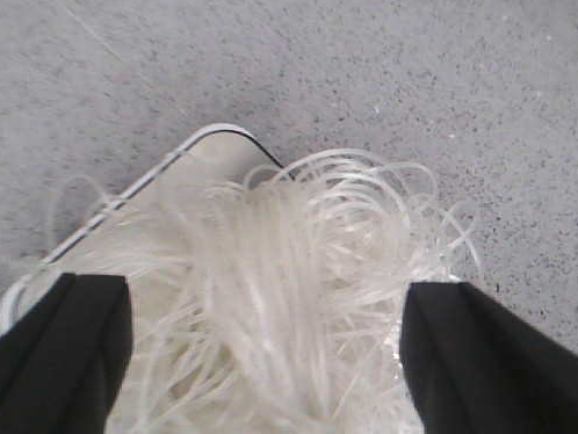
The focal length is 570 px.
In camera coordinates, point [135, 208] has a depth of 248 mm.
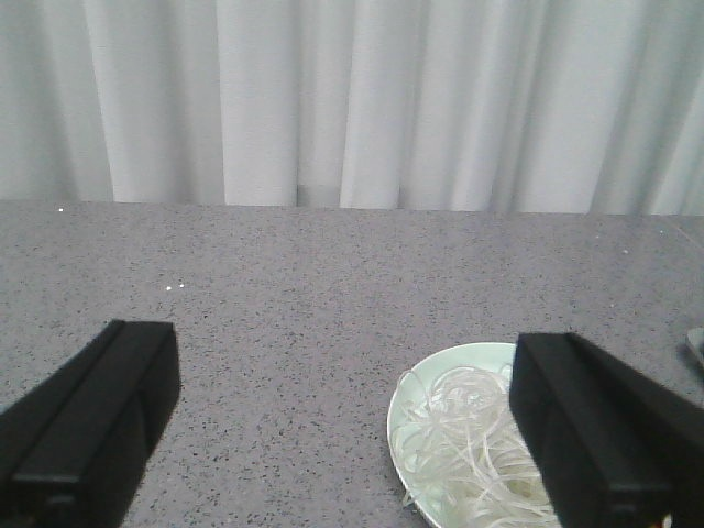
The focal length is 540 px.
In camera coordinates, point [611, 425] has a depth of 80 mm.
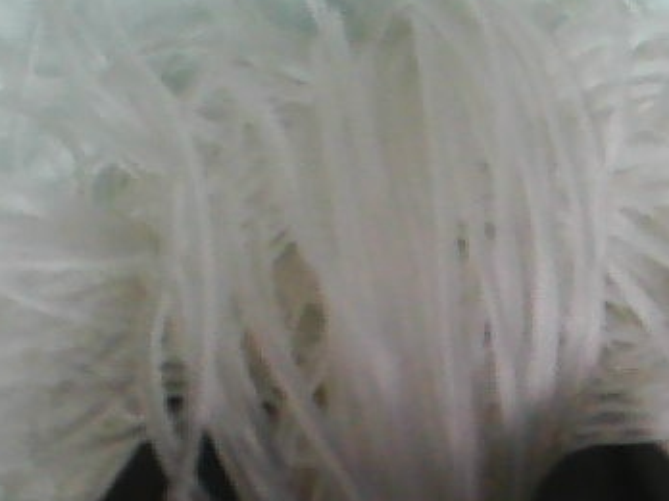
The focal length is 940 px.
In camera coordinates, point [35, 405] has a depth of 126 mm.
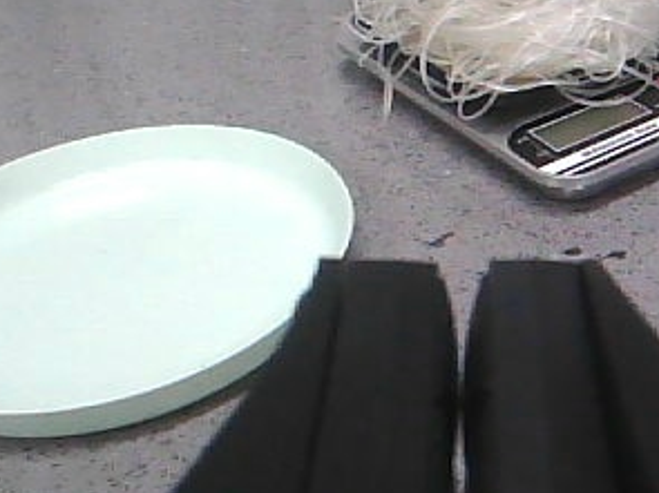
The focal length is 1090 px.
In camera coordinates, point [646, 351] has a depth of 93 mm.
